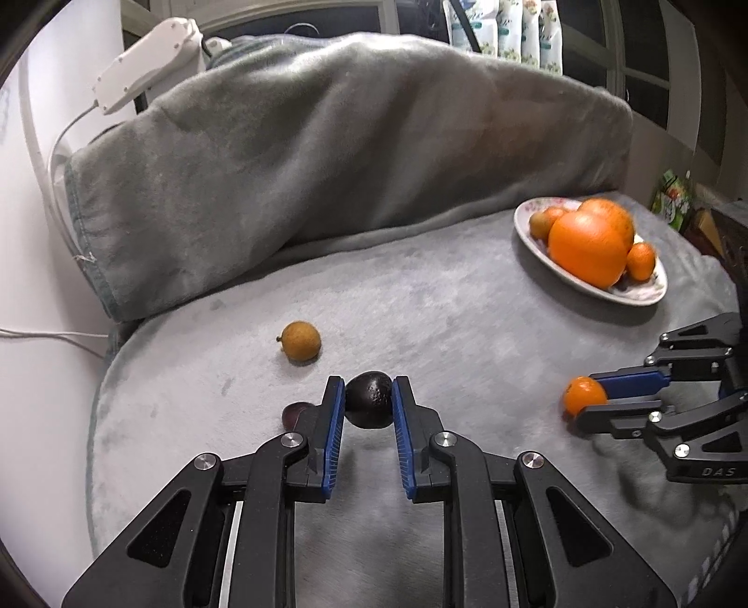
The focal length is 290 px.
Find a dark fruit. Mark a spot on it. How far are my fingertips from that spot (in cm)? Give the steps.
Where the fingertips would meet: pixel (367, 385), depth ≈ 13.1 cm
Dark fruit: pixel (370, 399), depth ≈ 11.6 cm
Ahead = object depth - fingertip depth = 11.6 - 13.1 = -1.5 cm
Right of the fingertips ≈ 0.1 cm
Down from the fingertips ≈ 0.2 cm
Total distance = sqrt(ahead^2 + right^2 + down^2) = sqrt((-1.5)^2 + 0.1^2 + 0.2^2) = 1.5 cm
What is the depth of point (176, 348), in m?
0.206
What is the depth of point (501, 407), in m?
0.149
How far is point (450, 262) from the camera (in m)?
0.248
